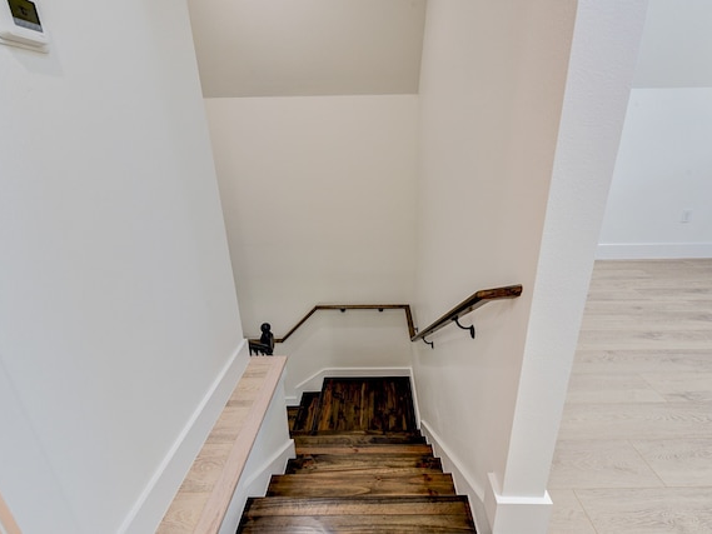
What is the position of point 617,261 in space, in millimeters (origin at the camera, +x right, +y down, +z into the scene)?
(2529, -48, 3198)

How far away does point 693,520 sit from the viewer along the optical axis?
107 centimetres

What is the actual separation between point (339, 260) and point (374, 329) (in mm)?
907

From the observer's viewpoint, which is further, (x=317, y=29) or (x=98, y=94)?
(x=317, y=29)

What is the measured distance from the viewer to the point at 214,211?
5.15 ft

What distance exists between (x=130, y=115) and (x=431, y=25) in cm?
188

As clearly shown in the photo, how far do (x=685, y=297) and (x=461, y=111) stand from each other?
2.42 meters

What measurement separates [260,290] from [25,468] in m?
2.97

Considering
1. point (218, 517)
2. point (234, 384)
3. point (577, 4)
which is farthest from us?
point (234, 384)

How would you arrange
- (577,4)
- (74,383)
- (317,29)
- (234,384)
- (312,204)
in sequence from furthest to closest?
(312,204)
(317,29)
(234,384)
(74,383)
(577,4)

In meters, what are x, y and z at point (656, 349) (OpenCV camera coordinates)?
(1.74, 0.48, 1.90)

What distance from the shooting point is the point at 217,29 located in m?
2.41

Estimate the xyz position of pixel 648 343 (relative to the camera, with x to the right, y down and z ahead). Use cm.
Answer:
(175, 45, 196)

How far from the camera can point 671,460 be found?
1.27m

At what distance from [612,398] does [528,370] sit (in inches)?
43.5

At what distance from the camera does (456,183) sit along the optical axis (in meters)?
1.58

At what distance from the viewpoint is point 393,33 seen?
93.9 inches

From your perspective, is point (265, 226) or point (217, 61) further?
point (265, 226)

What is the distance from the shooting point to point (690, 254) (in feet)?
10.3

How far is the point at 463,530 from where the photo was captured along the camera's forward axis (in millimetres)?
1229

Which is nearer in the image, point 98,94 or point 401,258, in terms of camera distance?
point 98,94

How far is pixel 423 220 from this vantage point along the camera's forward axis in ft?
9.10

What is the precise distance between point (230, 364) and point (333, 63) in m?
2.24
